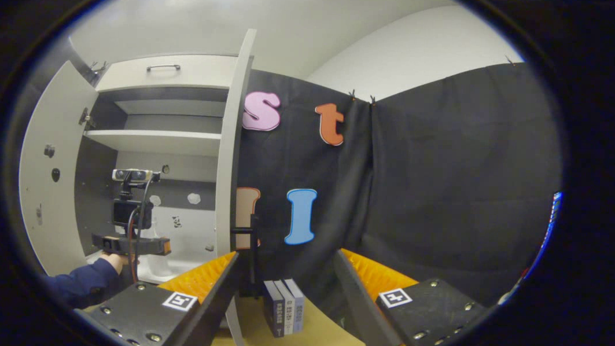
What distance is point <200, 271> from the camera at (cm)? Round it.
10
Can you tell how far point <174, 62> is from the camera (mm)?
358
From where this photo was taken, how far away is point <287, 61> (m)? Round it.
1.94
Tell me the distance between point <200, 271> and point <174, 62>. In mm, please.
625
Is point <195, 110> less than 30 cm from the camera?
No
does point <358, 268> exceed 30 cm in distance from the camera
No
